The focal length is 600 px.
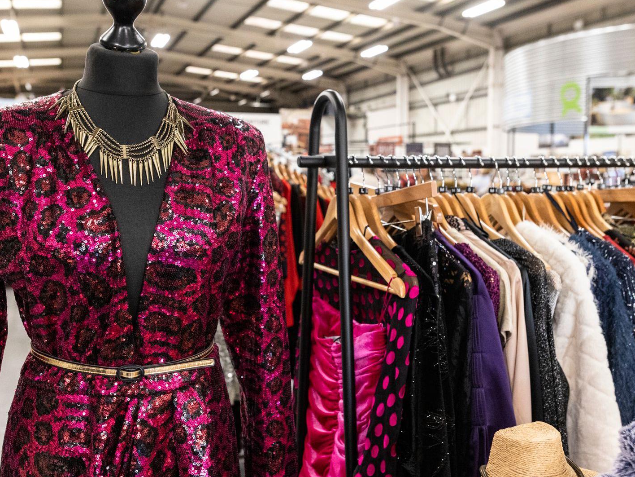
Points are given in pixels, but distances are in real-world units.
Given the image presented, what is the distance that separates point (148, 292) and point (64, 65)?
16.0 metres

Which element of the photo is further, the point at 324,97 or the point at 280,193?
the point at 280,193

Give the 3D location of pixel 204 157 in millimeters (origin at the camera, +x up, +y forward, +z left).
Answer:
(127, 927, 177)

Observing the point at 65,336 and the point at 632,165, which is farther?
the point at 632,165

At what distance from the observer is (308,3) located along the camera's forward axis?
10.0 meters

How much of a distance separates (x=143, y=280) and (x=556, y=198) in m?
1.44

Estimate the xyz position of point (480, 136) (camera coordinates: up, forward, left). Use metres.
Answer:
(2.13, 12.64, -3.41)

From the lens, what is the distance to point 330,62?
15078mm

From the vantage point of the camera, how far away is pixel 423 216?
5.11 feet

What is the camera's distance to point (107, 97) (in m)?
0.92

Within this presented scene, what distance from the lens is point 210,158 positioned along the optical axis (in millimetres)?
929

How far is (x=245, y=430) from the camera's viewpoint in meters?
1.04

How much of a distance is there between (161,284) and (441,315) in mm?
800

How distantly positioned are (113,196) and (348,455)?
2.89 feet

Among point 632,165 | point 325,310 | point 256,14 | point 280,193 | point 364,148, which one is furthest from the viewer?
point 364,148

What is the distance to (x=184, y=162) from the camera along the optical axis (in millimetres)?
909

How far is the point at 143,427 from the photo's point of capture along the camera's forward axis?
836mm

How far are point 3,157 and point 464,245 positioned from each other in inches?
43.3

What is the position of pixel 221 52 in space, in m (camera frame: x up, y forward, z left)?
(4.52, 14.39, 2.35)

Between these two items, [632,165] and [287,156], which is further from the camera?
[287,156]

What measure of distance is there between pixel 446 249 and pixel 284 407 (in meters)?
0.68

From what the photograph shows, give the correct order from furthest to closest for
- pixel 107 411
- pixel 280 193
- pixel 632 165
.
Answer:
1. pixel 280 193
2. pixel 632 165
3. pixel 107 411

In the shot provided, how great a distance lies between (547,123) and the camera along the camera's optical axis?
7.03 m
